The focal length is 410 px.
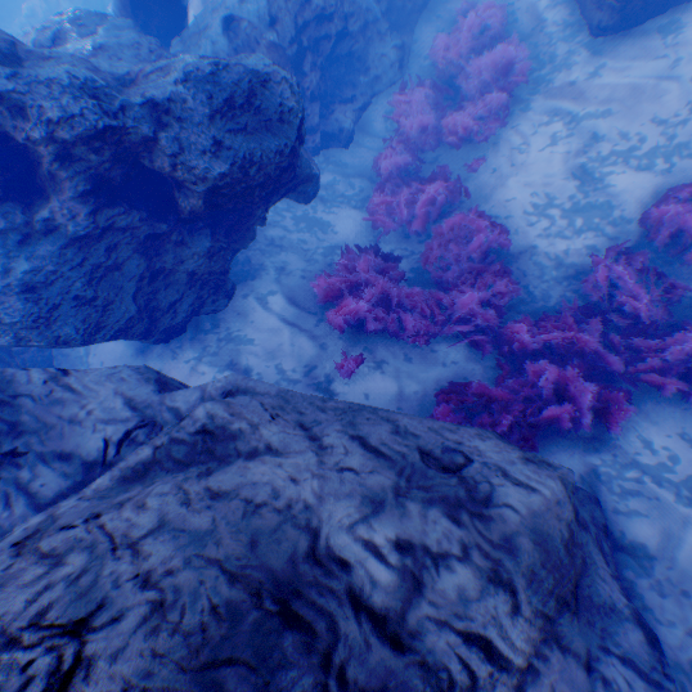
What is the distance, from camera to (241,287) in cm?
770

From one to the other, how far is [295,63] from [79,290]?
6433mm

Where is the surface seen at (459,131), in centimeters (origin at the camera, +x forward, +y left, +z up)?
(822, -234, 442)

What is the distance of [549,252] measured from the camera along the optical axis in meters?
7.02

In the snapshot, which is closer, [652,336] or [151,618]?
[151,618]

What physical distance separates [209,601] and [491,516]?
1.66 m

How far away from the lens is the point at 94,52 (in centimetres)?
650

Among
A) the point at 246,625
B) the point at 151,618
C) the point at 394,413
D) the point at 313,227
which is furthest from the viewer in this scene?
the point at 313,227

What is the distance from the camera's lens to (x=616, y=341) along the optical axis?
5856mm

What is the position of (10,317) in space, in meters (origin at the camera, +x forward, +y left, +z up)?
(5.17, 4.23, 0.38)

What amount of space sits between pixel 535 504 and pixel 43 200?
6.60m

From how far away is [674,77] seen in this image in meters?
6.72

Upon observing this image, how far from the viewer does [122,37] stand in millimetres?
6922

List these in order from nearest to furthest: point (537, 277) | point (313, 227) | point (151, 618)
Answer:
point (151, 618), point (537, 277), point (313, 227)

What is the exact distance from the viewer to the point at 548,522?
281cm

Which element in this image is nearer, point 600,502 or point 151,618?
point 151,618

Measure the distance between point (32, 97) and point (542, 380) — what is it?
6.94 meters

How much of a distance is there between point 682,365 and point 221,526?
5.92m

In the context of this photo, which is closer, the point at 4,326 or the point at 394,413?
the point at 394,413

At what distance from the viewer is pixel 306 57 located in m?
8.44

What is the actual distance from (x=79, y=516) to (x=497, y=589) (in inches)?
90.6

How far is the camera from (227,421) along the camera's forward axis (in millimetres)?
3157

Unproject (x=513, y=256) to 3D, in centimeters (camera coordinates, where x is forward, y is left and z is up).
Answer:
(721, -297, 160)
